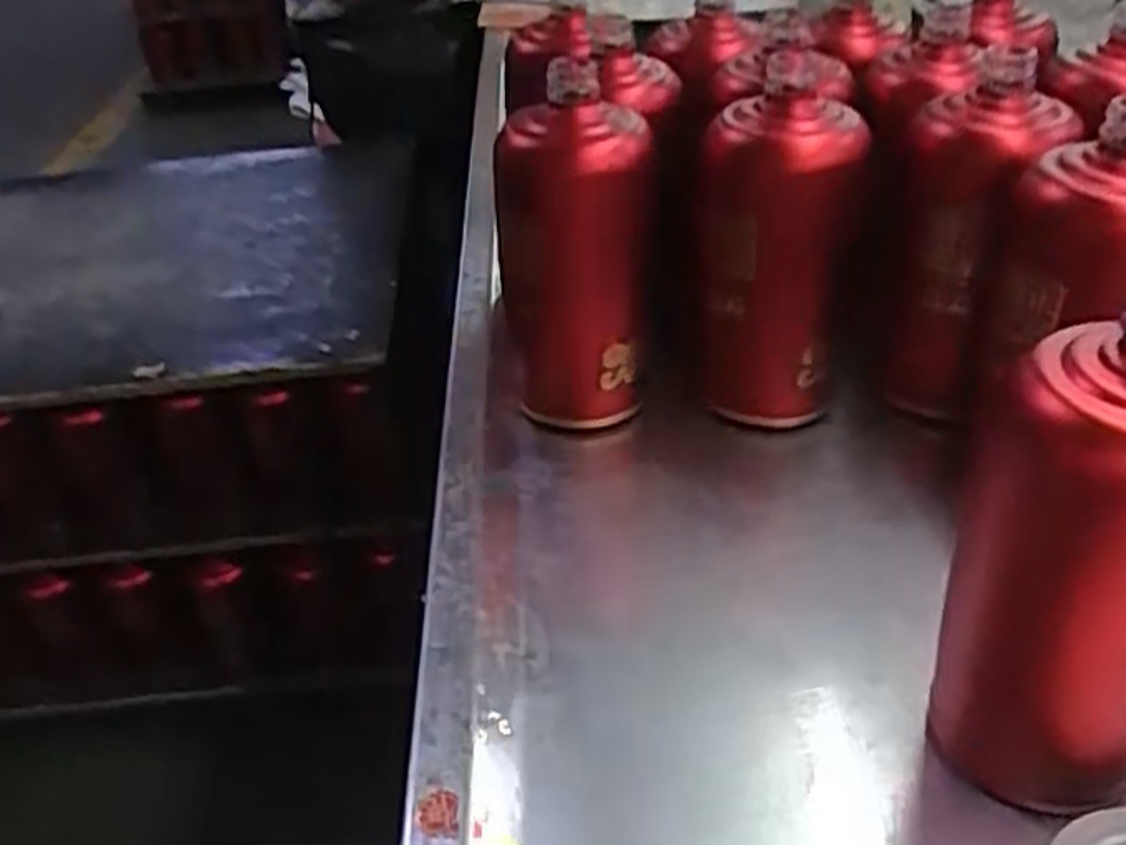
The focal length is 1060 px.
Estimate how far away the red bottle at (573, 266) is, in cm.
57.4
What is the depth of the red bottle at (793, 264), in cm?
56.1
